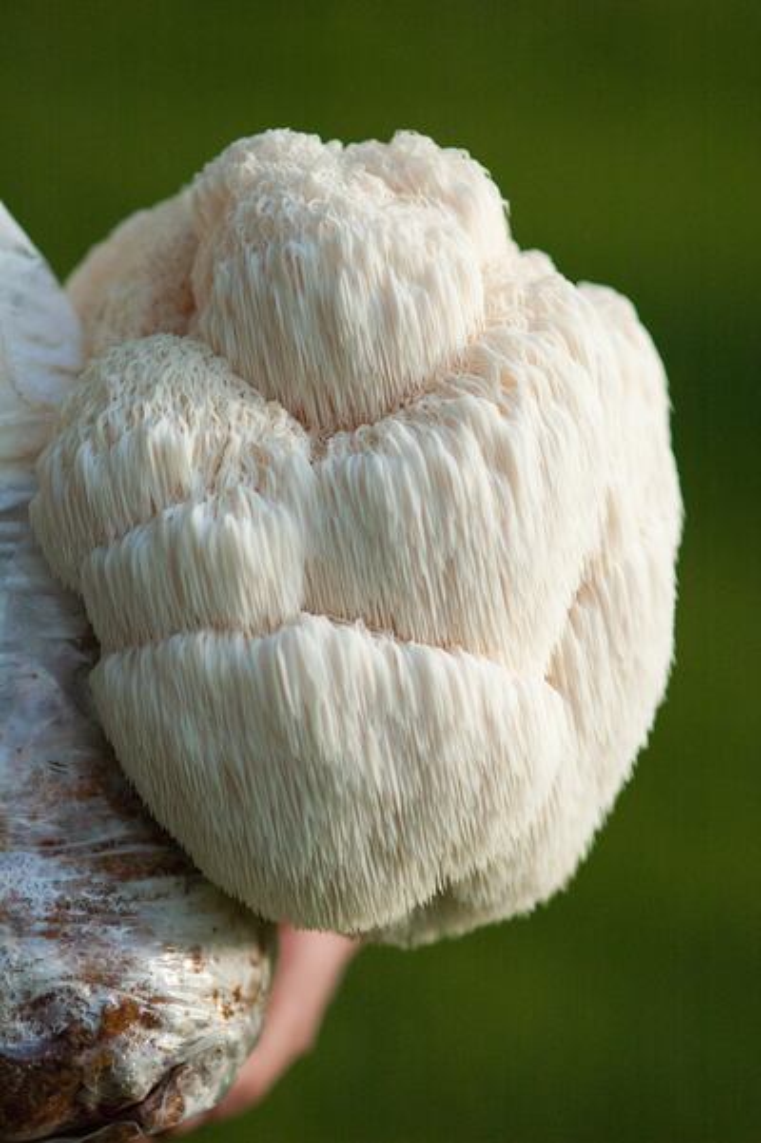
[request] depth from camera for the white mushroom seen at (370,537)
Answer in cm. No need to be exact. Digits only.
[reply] 50
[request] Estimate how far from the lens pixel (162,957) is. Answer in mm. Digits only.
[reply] 532
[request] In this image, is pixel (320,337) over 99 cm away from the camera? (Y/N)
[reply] N.
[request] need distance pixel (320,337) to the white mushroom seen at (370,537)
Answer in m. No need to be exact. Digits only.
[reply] 0.05
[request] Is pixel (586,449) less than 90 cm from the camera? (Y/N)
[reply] Y.
